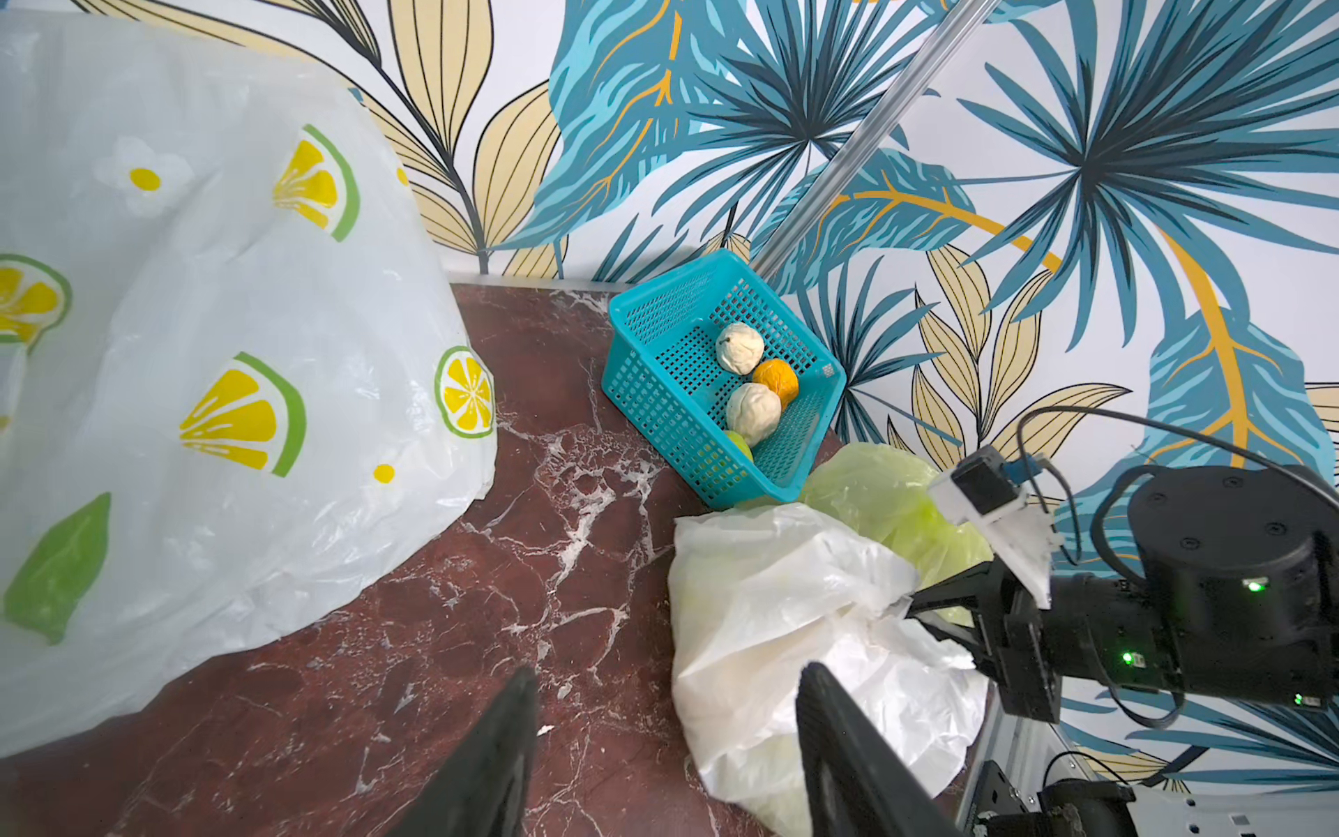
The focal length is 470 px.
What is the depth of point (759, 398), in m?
0.61
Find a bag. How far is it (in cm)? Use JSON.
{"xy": [788, 591], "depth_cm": 35.6}
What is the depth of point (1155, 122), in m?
0.55
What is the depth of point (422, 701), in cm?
29.9
